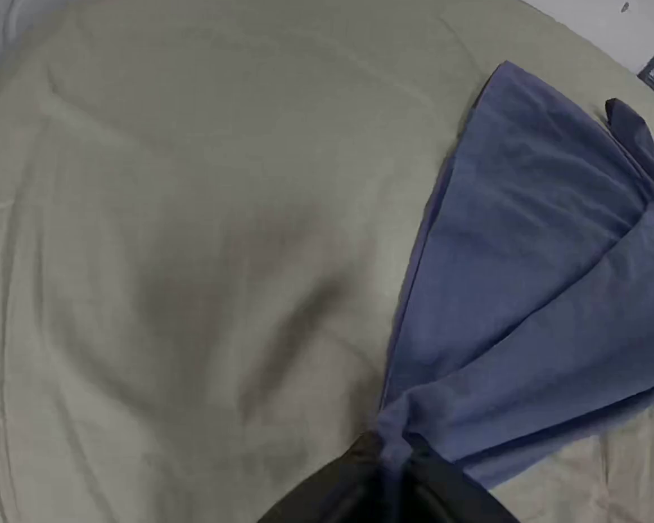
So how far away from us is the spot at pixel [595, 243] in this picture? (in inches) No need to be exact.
7in.

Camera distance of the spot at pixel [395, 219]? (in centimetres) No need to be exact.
18cm.

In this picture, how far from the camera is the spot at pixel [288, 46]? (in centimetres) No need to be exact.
25cm.

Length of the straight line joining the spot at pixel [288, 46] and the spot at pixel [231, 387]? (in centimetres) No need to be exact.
27cm.

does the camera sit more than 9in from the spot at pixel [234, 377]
Nope.

